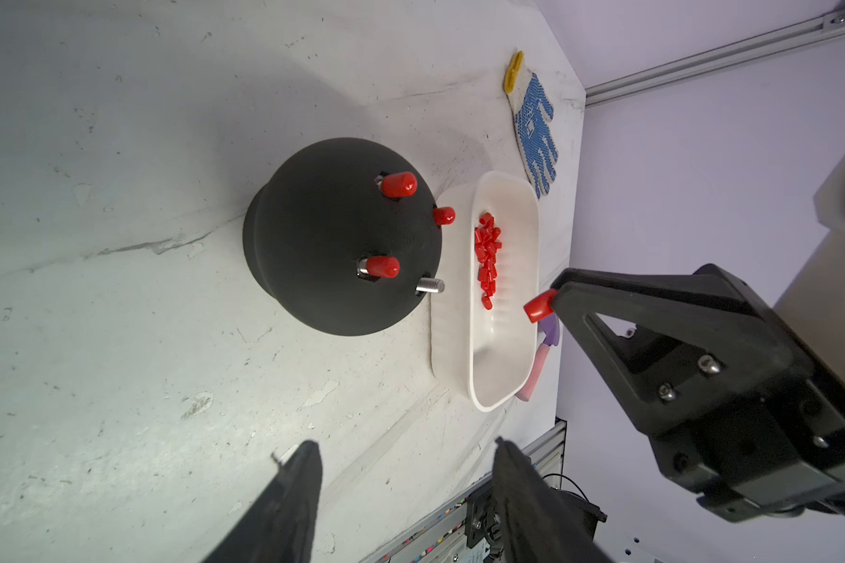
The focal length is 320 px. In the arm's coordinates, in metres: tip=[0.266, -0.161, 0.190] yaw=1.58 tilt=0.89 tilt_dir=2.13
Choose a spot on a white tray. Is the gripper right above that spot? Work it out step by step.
White tray: pixel (484, 343)
Going straight down, the gripper lands at: (223, 349)
Offset right in the image: about 0.335 m
Offset up in the image: about -0.055 m
Image right, in the arm's axes = (cos(yaw), sin(yaw)) = (cos(1.58), sin(1.58)) = (-0.009, 1.000)
Image up, in the arm's axes = (-sin(yaw), cos(yaw)) = (-1.000, -0.009)
Move = offset right * image right + offset up * image up = 0.335 * (-0.009, 1.000) + (-0.055) * (-1.000, -0.009) = (0.052, 0.335) m
Goal = tip + move = (0.266, -0.161) + (0.052, 0.335) = (0.318, 0.174) m
Length of the move = sqrt(0.052^2 + 0.335^2) = 0.339 m
Lined up (within 0.02 m)? 0.339 >= 0.02, so no
